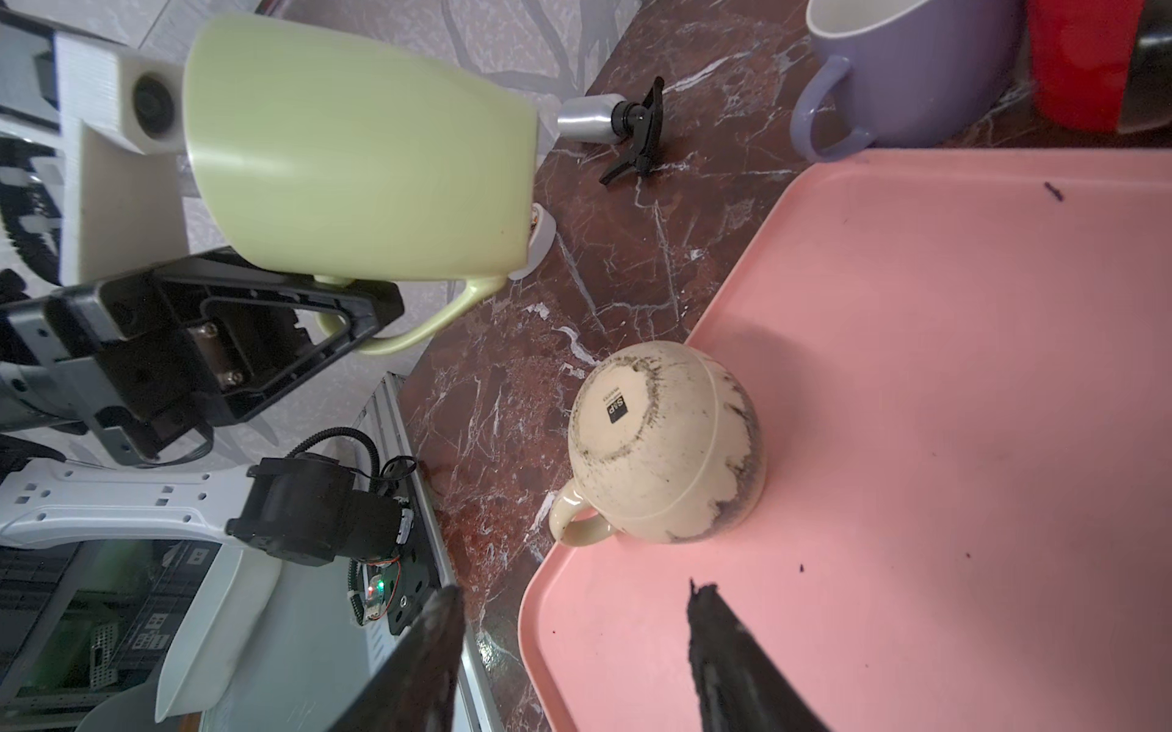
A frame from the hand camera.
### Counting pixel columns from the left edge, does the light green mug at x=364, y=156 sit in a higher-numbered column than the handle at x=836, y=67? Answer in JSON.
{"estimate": "no"}

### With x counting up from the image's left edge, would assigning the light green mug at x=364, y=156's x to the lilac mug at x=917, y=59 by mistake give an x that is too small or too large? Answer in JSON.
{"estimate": "too small"}

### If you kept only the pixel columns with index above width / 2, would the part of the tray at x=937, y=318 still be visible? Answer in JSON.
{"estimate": "yes"}

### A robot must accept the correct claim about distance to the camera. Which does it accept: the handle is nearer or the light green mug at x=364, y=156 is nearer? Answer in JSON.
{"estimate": "the light green mug is nearer"}

